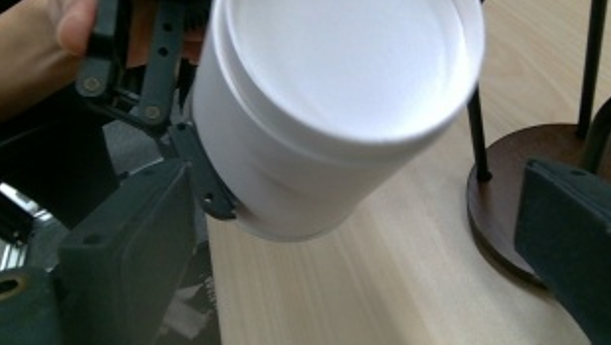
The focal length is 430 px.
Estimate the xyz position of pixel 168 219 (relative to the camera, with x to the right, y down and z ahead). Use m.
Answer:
(-0.026, 0.009, 0.083)

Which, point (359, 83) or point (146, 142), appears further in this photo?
point (146, 142)

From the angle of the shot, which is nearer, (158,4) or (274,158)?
(274,158)

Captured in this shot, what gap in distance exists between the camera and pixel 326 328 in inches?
9.27

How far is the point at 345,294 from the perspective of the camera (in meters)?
0.244

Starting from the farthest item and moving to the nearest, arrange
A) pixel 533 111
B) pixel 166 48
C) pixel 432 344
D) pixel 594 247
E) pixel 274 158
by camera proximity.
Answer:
pixel 533 111, pixel 432 344, pixel 166 48, pixel 274 158, pixel 594 247

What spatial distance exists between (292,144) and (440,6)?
0.154 ft

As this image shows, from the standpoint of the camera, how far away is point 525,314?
0.681ft

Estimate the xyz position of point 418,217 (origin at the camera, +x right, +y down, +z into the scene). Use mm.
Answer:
(69, 27, 260)

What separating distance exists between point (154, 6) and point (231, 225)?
0.171 meters

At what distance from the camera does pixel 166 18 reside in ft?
0.510

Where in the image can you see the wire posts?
(592, 36)

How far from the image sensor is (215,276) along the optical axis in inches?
11.05

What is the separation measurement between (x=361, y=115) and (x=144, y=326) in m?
0.055

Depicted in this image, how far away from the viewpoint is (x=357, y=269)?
0.252 m

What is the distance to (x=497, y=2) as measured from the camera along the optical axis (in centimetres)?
37.1

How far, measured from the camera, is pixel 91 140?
0.385m
